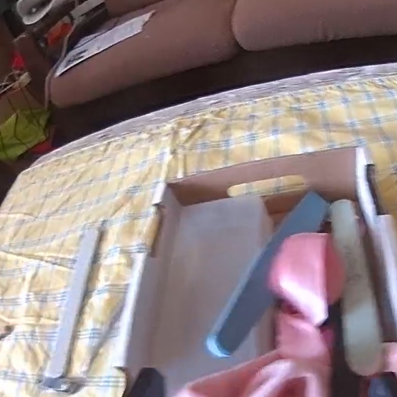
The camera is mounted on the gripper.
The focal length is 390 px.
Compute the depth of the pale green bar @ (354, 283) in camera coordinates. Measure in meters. 0.221 meters
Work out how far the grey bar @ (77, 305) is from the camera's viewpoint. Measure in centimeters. 36.7 centimeters
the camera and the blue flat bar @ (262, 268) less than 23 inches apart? yes
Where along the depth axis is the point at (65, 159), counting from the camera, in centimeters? 62.0 centimeters
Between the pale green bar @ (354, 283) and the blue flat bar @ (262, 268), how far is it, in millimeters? 62 millimeters
